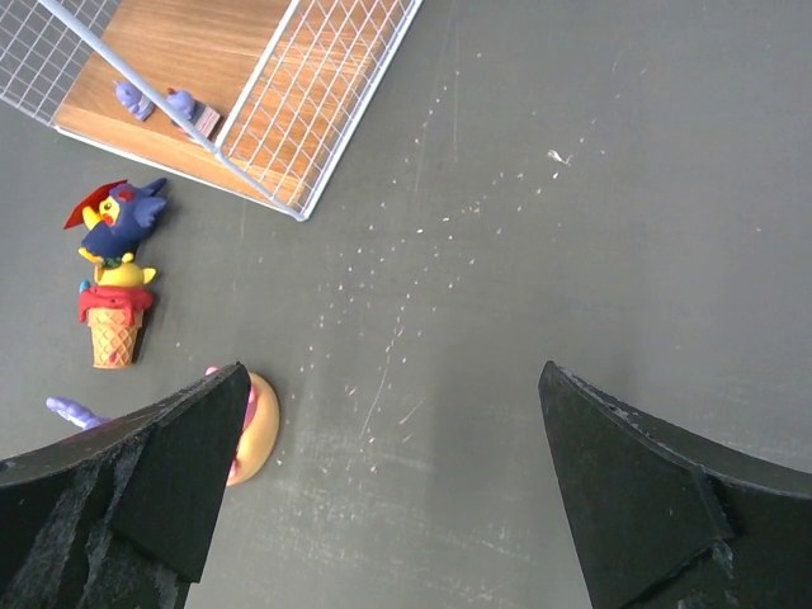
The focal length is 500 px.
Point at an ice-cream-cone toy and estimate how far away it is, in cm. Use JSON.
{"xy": [114, 305], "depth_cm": 31.0}
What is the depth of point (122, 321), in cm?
31.5
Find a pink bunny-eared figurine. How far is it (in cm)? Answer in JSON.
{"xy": [260, 425], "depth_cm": 26.3}
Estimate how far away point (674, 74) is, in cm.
24.6
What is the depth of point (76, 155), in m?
0.422
